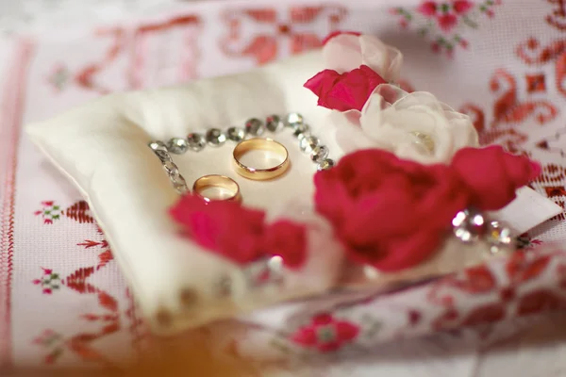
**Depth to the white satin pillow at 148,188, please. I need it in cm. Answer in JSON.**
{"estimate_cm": 33.9}

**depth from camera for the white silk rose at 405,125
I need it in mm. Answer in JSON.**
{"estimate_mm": 346}

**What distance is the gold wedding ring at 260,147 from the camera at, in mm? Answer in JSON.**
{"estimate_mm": 377}

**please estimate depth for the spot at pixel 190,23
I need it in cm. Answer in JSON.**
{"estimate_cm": 48.4}

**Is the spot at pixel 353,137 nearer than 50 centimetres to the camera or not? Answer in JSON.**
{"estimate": true}

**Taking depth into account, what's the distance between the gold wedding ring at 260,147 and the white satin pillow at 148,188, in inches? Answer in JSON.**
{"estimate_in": 2.2}

